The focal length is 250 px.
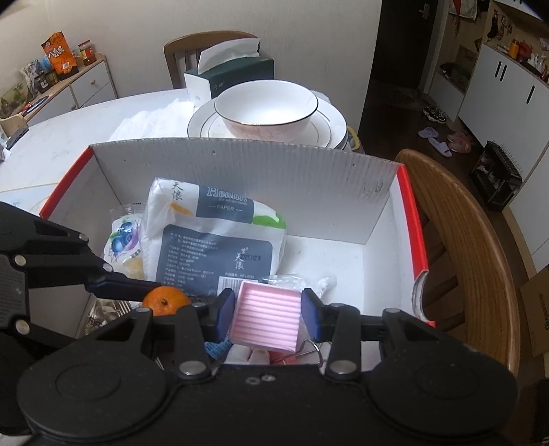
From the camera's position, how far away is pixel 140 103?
46.4 centimetres

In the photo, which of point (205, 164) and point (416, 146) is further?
point (416, 146)

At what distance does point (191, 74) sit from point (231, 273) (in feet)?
1.180

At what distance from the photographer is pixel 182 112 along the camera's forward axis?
404 mm

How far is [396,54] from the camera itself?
6.306 ft

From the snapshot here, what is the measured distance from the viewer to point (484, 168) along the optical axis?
1.382 meters

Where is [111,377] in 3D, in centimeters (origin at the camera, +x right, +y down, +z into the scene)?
(-3.6, 3.3, 4.4)

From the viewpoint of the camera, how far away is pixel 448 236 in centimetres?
28.8

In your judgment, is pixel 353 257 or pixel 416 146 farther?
pixel 416 146

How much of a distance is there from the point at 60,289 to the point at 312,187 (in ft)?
0.798

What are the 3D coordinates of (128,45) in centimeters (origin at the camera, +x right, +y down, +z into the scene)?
(-67.4, -91.2, 83.5)

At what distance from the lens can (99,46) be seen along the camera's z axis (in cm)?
80.1

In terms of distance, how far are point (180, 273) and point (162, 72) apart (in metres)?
1.232

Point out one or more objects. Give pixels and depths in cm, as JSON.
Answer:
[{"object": "pink ribbed square box", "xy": [266, 317], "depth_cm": 14.3}, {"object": "wooden chair", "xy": [474, 247], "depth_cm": 24.0}, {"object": "white bowl", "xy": [266, 110], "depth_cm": 29.0}, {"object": "binder clip", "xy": [309, 350], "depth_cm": 19.0}, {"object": "tissue box", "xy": [233, 73], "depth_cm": 36.3}, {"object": "tangerine", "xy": [165, 300], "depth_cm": 15.1}]

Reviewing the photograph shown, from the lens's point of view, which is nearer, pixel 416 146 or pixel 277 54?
pixel 277 54

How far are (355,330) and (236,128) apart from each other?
225mm

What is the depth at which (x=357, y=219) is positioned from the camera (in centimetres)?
22.1

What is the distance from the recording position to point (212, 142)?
0.182 meters
